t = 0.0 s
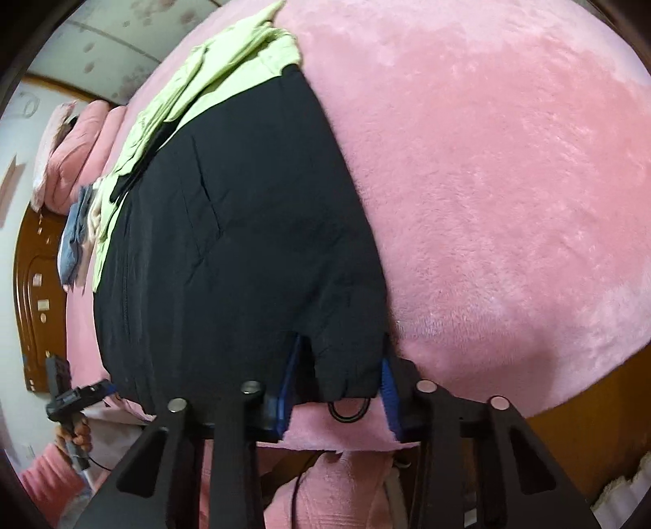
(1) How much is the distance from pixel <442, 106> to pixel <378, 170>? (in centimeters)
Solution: 6.2
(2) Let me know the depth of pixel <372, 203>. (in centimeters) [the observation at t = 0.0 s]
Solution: 13.7
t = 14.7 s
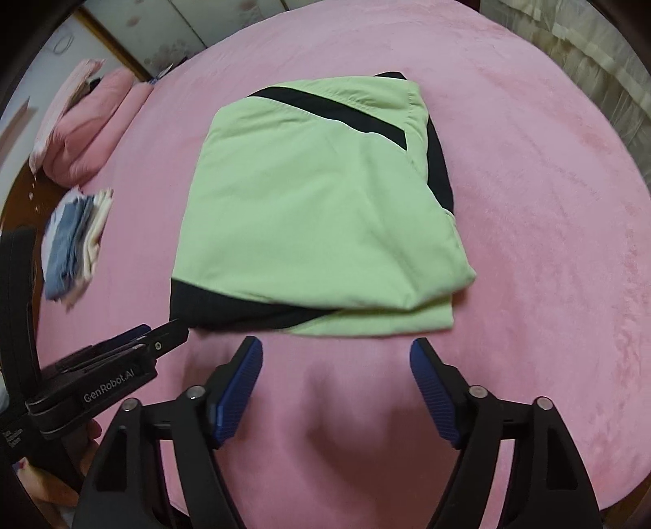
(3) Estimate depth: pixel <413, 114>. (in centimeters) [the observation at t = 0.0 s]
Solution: 12.3
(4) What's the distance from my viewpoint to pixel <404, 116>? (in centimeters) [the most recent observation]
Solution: 19.0
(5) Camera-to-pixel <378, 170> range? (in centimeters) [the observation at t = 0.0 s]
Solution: 13.6
